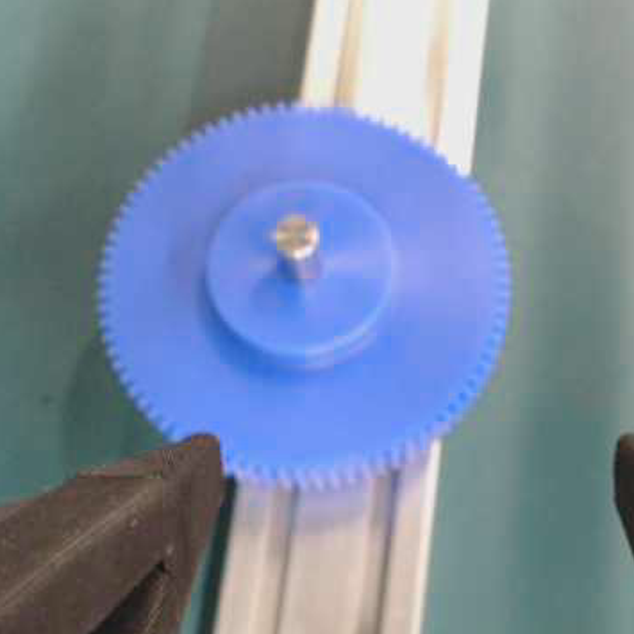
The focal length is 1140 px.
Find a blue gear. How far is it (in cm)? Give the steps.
Pixel: (327, 377)
Edge pixels: (131, 196), (476, 394)
Apparent span = sqrt((476 - 131)^2 + (394 - 196)^2) = 398 px
Actual span: about 11.9 cm
Depth = focal length * actual span / apparent span = 1140 * 11.9 / 398 = 34.1 cm
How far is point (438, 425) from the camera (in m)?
0.324
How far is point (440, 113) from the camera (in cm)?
39.5
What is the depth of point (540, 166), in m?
0.404
